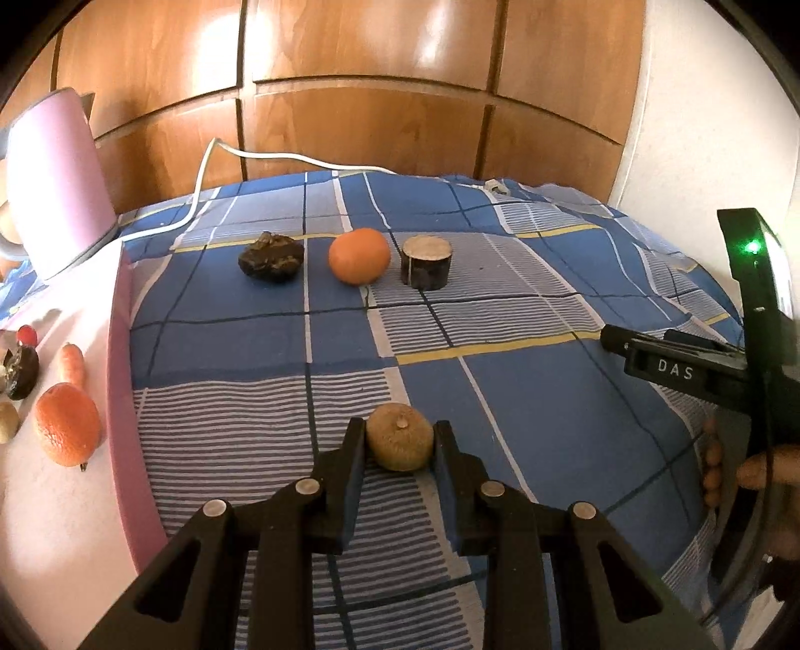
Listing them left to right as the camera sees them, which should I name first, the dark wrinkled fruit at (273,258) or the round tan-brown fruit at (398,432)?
the dark wrinkled fruit
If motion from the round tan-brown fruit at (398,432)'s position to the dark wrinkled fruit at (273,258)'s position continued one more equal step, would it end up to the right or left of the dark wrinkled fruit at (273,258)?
left
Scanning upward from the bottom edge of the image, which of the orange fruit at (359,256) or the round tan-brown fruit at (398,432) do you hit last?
the orange fruit
